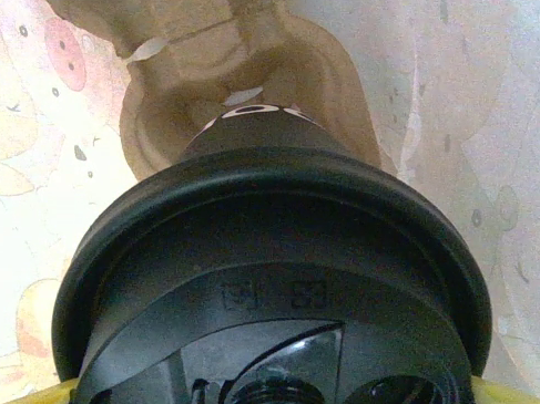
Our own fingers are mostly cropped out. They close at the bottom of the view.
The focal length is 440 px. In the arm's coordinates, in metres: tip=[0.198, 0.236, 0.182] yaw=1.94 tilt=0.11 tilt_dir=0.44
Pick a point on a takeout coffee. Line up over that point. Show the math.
Takeout coffee: pixel (275, 346)
Spot straight below the gripper: (271, 401)
Gap right in the image ≈ 0.001 m
Gap up in the image ≈ 0.028 m
Image right, in the arm's axes = (cos(yaw), sin(yaw)) = (cos(1.94), sin(1.94)) = (-0.361, 0.933)
Image up, in the arm's axes = (-sin(yaw), cos(yaw)) = (-0.933, -0.361)
Move = gap right × image right + gap up × image up = 0.001 × (-0.361, 0.933) + 0.028 × (-0.933, -0.361) = (-0.026, -0.009) m
Goal = tip + move = (0.198, 0.236) + (-0.026, -0.009) = (0.172, 0.227) m
Distance to move = √((-0.026)² + (-0.009)²) = 0.028 m
Lined up to begin with (within 0.02 m)? 0.028 ≥ 0.02, so no
